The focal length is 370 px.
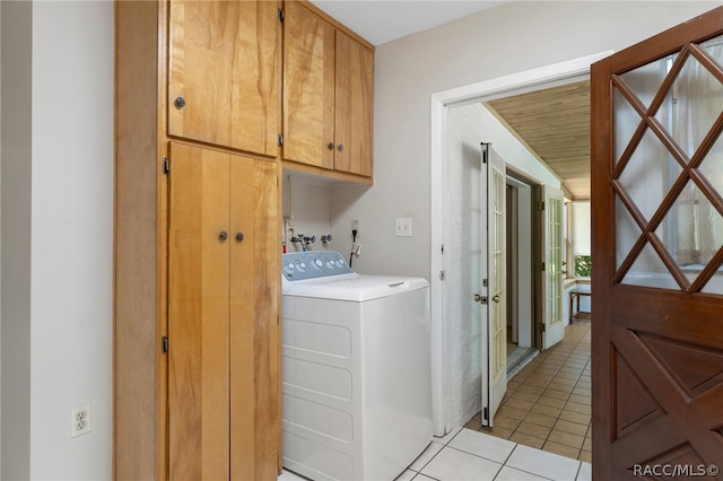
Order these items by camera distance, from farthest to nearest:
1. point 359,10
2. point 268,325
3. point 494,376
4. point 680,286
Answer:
point 494,376
point 359,10
point 268,325
point 680,286

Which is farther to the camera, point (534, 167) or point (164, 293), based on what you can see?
point (534, 167)

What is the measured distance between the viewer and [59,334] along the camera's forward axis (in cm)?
148

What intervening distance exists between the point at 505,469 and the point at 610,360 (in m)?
0.84

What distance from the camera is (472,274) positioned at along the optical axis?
9.15ft

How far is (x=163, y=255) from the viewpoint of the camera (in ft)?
4.53

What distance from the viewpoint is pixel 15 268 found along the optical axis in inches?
57.0

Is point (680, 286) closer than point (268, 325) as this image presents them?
Yes

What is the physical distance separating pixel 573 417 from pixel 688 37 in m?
2.38

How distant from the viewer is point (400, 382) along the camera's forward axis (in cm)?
191

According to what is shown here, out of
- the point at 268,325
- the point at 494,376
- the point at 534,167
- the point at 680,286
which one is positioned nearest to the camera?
the point at 680,286

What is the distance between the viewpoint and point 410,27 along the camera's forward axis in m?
2.29

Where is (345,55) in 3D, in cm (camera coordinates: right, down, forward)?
(-10, -113, 229)

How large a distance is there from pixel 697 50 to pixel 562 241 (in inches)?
176

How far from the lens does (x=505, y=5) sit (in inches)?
80.0

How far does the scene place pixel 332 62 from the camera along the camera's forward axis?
7.19ft

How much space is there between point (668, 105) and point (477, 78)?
37.7 inches

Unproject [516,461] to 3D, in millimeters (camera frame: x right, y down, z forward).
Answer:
(853, 1213, 2049)

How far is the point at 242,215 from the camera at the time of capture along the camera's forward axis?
5.47 feet

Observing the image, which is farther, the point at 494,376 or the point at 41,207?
the point at 494,376

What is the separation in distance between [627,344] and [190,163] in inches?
75.7

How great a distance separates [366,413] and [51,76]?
191 cm

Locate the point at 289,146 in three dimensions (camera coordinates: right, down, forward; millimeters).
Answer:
(-370, -486, 1921)
